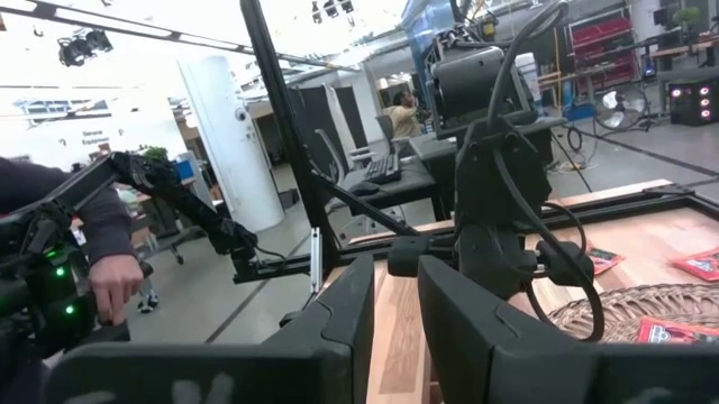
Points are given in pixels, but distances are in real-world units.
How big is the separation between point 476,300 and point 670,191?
85.9cm

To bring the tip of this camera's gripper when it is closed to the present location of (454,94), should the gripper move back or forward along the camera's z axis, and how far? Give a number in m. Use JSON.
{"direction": "forward", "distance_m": 0.207}

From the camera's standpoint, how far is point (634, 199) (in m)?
0.729

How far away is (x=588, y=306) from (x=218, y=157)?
4.029 metres

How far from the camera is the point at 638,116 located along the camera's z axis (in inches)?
173.44

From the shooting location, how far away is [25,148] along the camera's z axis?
3665 mm

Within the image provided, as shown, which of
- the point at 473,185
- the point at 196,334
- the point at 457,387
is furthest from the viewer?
the point at 196,334

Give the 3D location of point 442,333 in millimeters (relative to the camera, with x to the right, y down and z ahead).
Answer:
(19, 30, 84)

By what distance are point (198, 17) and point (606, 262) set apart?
4.335 metres

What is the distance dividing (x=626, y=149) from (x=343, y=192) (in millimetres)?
4073

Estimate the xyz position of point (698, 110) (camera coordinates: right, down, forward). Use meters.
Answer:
(3.547, -0.986, 3.796)

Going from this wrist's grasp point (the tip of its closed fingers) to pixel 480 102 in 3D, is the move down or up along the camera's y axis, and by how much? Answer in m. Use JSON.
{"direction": "up", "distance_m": 0.107}

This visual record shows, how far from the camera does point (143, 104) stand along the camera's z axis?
14.288ft

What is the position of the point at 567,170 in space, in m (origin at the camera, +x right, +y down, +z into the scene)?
(2.015, -0.334, 3.519)

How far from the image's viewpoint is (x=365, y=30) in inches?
185.40

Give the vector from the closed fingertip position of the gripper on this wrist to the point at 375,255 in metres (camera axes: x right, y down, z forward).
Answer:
(0.025, 0.098, 0.727)

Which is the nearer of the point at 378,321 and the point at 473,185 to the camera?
the point at 473,185

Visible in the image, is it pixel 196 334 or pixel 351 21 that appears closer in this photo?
pixel 196 334

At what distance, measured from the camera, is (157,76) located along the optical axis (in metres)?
4.370

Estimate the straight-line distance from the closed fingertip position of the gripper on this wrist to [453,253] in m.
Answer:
0.271

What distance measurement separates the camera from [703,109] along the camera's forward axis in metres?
3.757

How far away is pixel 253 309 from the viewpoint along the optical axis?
2.632 m

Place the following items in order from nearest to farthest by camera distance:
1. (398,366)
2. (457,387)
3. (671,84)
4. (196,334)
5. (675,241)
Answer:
(457,387) < (398,366) < (675,241) < (196,334) < (671,84)

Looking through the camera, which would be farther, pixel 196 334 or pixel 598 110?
pixel 598 110

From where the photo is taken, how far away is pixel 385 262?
815 millimetres

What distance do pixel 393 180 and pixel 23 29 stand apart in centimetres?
451.9

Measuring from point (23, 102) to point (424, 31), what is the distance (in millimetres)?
4352
